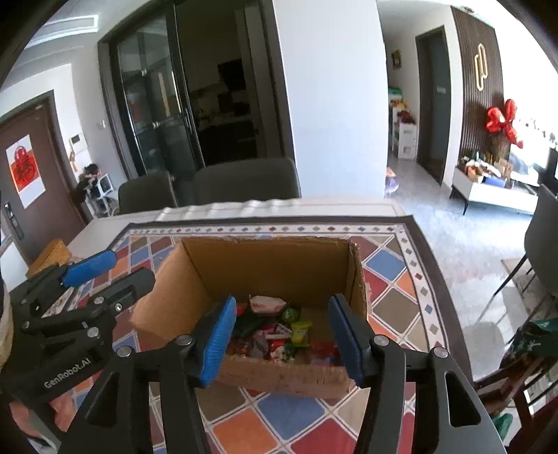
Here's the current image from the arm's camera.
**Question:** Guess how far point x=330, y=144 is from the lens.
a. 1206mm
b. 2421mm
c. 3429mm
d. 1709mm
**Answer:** a

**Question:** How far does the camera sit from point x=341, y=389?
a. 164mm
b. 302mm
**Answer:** a

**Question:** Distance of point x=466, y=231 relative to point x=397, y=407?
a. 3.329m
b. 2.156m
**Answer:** b

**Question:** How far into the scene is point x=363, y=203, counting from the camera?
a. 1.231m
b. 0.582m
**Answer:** b

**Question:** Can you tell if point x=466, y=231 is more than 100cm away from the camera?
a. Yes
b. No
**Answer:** a

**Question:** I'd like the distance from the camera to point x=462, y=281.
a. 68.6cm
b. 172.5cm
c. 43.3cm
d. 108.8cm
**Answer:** d

